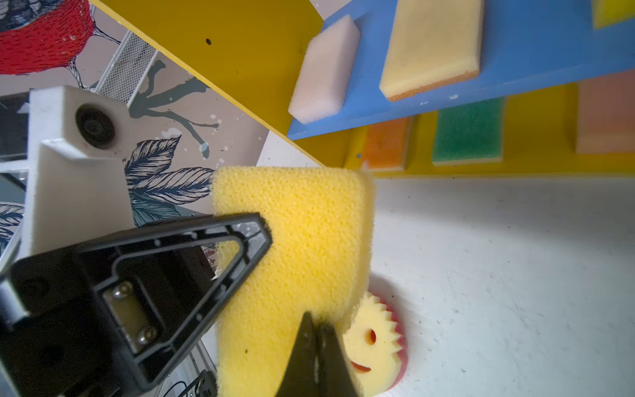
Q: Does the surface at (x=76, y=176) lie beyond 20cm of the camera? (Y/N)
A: N
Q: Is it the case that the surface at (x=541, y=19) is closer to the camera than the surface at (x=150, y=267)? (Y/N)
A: N
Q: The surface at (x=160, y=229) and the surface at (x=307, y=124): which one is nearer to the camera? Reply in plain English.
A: The surface at (x=160, y=229) sits closer.
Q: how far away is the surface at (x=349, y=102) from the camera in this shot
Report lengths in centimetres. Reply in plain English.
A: Looks like 24.9cm.
